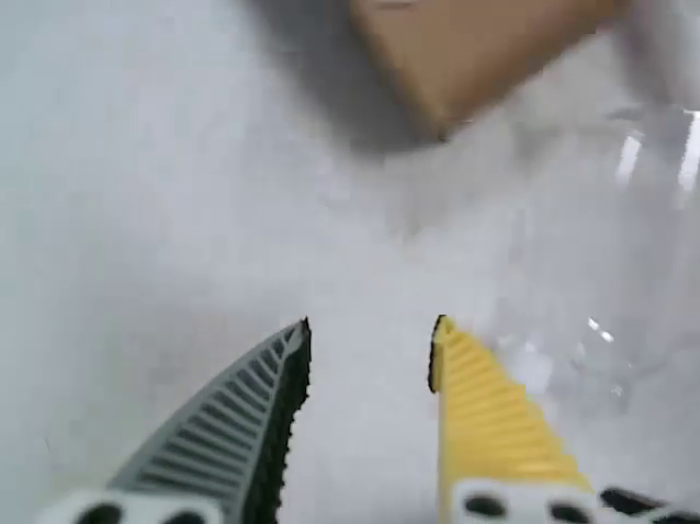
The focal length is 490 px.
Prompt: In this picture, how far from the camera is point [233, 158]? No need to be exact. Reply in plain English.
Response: Depth: 22 cm.

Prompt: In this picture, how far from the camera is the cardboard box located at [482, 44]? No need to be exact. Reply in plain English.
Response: Depth: 19 cm.

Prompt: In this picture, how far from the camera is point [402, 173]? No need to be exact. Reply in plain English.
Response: Depth: 21 cm.

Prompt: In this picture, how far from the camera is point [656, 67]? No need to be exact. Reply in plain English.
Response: Depth: 18 cm.

